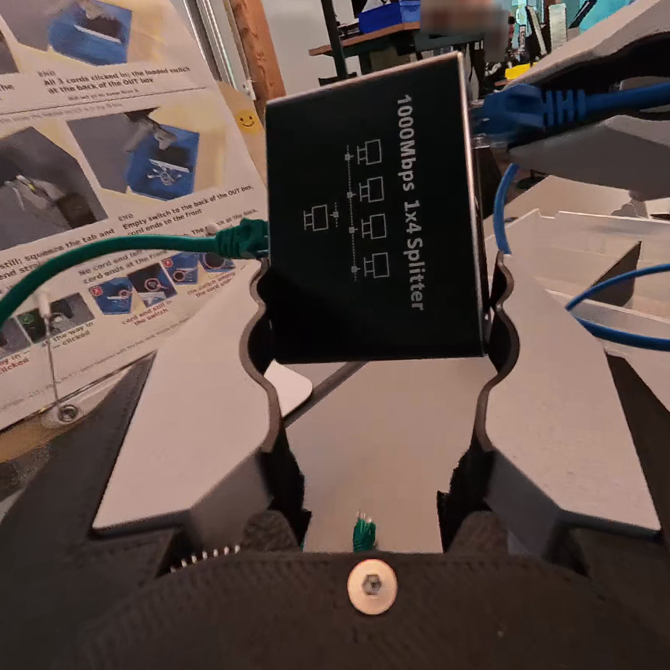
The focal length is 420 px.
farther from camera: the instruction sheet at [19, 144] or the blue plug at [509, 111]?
Looks like the instruction sheet.
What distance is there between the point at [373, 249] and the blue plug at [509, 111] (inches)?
It's about 2.1 in.
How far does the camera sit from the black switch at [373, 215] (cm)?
Estimated at 11.6 cm.
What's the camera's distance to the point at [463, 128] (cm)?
It's about 10.5 cm away.
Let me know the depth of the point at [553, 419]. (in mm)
73 mm from the camera.
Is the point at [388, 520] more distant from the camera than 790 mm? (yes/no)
No.
